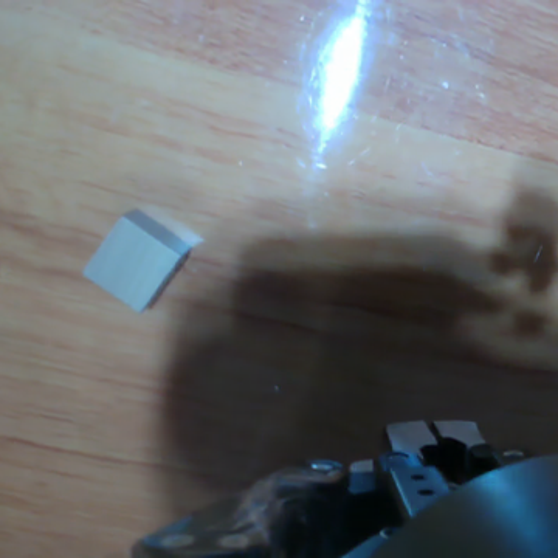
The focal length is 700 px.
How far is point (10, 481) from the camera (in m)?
0.34
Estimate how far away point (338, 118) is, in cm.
30.5
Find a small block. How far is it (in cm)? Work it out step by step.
Position in the image: (141, 253)
Opposite edges: (109, 233), (169, 276)
Size in pixels = √((169 − 109)² + (276 − 233)²) = 74 px
Real size ≈ 3.0 cm
Depth = focal length × real size / size in pixels = 700 × 3.0 / 74 = 28.4 cm
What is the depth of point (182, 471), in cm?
33.4
